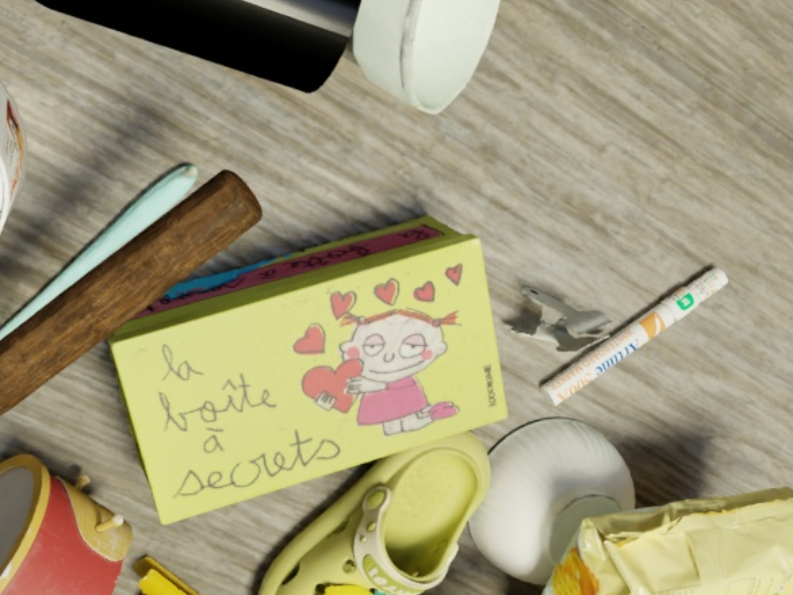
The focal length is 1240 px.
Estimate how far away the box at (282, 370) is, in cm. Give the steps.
Endpoints: (128, 418), (490, 307)
Physical size ~ 22.4 cm
Size in the image = sqrt((490 - 128)**2 + (418 - 307)**2) = 379 px
Depth = focal length * physical size / size in the image = 1240 * 22.4 / 379 = 73.3 cm
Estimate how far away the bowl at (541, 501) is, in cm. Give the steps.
Endpoints: (479, 551), (609, 440)
Physical size ~ 11.5 cm
Size in the image = sqrt((609 - 479)**2 + (551 - 440)**2) = 171 px
Depth = focal length * physical size / size in the image = 1240 * 11.5 / 171 = 83.4 cm
